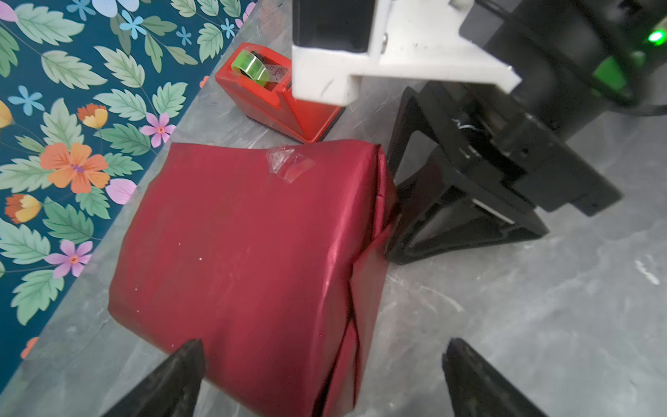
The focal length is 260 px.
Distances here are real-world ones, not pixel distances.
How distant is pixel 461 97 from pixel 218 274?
0.503ft

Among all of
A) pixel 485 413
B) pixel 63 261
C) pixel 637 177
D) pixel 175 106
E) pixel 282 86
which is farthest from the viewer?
pixel 175 106

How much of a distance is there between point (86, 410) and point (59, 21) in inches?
19.00

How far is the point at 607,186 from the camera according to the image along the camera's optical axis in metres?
0.103

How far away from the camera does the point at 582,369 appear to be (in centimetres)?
12.8

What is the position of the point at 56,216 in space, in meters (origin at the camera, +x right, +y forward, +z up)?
(-0.430, 0.395, -0.011)

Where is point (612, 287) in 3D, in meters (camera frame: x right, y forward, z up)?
(0.140, 0.136, -0.037)

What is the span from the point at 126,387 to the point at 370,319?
0.863 ft

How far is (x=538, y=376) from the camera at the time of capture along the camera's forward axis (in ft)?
0.438

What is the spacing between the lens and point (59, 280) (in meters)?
0.410

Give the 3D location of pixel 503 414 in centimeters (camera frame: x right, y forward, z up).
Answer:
(4.3, 6.8, -4.9)

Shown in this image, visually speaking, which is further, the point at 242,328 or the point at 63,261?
the point at 63,261

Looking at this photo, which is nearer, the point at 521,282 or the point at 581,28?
the point at 581,28

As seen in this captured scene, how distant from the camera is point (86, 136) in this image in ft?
1.338

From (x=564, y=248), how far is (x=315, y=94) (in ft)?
0.520

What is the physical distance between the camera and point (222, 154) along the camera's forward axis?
7.75 inches

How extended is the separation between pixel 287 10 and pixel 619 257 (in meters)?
0.545

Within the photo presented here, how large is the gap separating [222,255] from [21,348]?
0.502 metres

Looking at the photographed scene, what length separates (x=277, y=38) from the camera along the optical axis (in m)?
0.439

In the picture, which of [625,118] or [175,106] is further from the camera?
[175,106]

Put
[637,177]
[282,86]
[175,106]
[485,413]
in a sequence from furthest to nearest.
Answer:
[175,106] → [282,86] → [637,177] → [485,413]

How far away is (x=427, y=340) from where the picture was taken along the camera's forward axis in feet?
0.528

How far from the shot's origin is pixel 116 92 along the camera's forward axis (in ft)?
1.401
